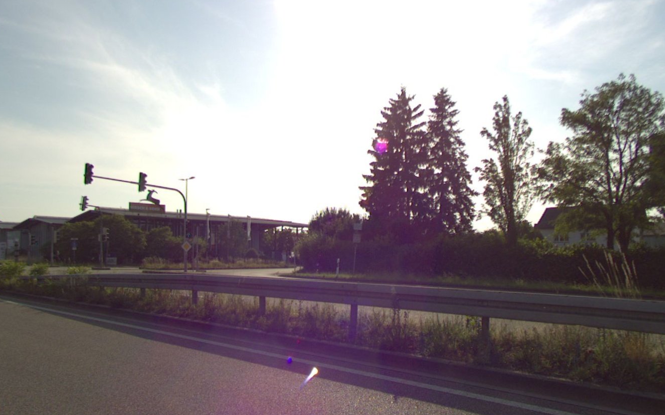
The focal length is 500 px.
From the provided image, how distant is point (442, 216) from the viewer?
44882mm

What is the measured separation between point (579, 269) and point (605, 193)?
14.8 feet

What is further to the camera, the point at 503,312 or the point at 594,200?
the point at 594,200

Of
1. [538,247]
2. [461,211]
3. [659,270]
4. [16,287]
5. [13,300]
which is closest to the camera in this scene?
[13,300]

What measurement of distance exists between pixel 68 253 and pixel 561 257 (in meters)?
56.3

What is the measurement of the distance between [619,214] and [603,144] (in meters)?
3.85

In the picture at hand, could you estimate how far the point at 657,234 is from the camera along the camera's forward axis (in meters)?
26.1

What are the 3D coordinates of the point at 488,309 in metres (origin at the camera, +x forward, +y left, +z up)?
(5.85, -1.82, -1.17)

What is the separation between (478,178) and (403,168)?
13758mm

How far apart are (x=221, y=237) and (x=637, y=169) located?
62579 mm

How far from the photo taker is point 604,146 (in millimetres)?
29881

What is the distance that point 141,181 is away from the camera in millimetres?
31253

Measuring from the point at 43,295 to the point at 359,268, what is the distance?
1001 inches

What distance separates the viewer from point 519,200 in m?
30.4

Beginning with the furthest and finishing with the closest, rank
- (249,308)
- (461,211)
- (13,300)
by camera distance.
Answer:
(461,211)
(13,300)
(249,308)

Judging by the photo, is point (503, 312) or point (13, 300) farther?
point (13, 300)

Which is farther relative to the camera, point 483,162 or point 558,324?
point 483,162

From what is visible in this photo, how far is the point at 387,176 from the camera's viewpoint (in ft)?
146

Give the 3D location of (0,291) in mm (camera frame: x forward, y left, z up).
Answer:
(15201, 10355, -2559)

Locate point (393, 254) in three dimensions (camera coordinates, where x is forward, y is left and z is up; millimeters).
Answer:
(34702, -4247, -3194)

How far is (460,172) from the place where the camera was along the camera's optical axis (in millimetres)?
43303

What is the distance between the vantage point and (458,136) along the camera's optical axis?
45.5m

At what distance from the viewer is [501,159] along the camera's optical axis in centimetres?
3105
